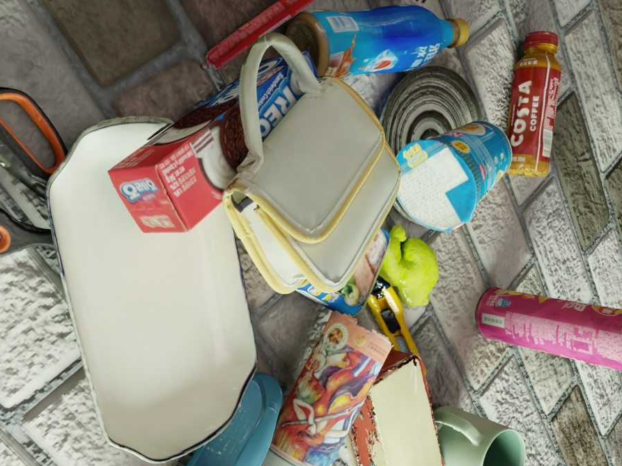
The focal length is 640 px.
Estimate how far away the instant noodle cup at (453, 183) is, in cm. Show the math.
Edges: (396, 160), (511, 160)
Physical size: about 12.1 cm
Size in pixels = 511 - 396 = 115 px
Distance from the camera = focal length * physical size / size in pixels = 640 * 12.1 / 115 = 67.3 cm
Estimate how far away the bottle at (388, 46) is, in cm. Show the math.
Edges: (288, 37), (468, 25)
Physical size: about 18.0 cm
Size in pixels = sqrt((468 - 288)^2 + (37 - 25)^2) = 180 px
Distance from the camera = focal length * physical size / size in pixels = 640 * 18.0 / 180 = 64.0 cm
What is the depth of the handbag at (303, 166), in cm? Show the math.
Edges: (284, 34), (284, 294)
Physical size: about 20.3 cm
Size in pixels = 294 - 34 = 260 px
Distance from the camera = focal length * physical size / size in pixels = 640 * 20.3 / 260 = 50.0 cm
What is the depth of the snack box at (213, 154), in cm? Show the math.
Edges: (128, 211), (295, 77)
Physical size: about 17.2 cm
Size in pixels = sqrt((295 - 128)^2 + (211 - 77)^2) = 214 px
Distance from the camera = focal length * physical size / size in pixels = 640 * 17.2 / 214 = 51.4 cm
